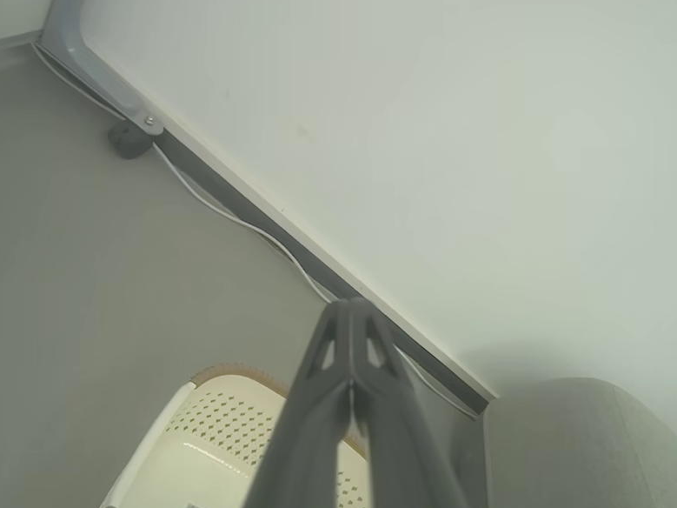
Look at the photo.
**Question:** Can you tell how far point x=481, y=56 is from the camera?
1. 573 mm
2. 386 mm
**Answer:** 1

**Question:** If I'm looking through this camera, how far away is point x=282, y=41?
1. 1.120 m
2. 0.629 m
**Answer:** 2

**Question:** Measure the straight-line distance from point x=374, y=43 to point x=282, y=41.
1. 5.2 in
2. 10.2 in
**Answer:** 1

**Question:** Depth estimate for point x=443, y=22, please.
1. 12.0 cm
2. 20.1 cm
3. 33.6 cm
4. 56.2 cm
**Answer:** 4

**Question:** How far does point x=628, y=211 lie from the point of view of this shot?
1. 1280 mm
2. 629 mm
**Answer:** 2

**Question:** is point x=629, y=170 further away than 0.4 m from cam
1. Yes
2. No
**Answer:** 1

